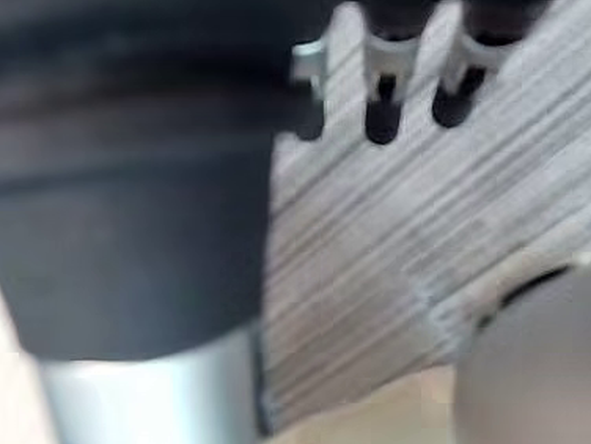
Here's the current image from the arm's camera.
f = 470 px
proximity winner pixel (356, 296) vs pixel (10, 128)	Pixel (10, 128).
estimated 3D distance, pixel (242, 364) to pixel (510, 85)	0.581 m.
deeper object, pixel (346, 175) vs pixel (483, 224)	Pixel (346, 175).
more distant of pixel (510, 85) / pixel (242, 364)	Pixel (510, 85).
